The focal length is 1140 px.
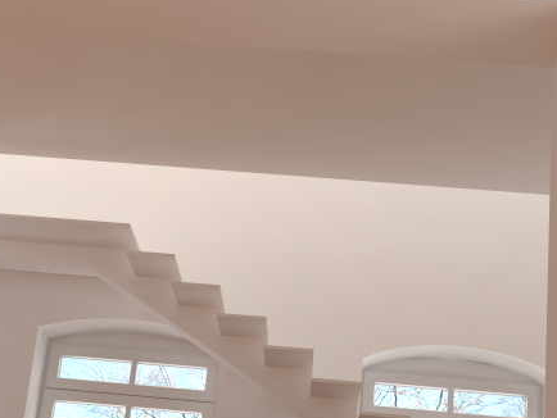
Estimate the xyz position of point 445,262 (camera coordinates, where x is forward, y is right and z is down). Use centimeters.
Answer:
(809, 119, 38)

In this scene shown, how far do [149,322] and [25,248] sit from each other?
1.06 m

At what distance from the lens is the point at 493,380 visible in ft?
26.7

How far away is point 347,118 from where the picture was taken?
20.5 feet

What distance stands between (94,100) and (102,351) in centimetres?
253

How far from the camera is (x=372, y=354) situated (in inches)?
309

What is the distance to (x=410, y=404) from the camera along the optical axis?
32.2ft

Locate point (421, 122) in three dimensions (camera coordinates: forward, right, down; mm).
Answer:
(6208, 769, -462)

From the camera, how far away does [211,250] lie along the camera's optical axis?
815 cm

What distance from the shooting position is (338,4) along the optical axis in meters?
4.46

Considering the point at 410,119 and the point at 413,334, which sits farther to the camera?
the point at 413,334

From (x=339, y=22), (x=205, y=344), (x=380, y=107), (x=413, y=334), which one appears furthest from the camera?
(x=413, y=334)

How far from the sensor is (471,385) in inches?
319

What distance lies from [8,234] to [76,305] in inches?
35.3

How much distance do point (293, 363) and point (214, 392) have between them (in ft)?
4.17

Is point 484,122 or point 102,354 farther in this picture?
point 102,354

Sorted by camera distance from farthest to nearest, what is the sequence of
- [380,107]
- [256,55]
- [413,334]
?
[413,334] > [380,107] > [256,55]

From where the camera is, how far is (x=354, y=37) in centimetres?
467

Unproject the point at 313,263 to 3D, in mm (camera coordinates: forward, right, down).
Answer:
(8104, 251, 390)

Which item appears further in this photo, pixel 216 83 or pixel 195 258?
pixel 195 258

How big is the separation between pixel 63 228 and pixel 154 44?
1.92 metres

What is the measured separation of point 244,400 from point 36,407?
1540mm

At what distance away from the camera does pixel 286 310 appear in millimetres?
7976
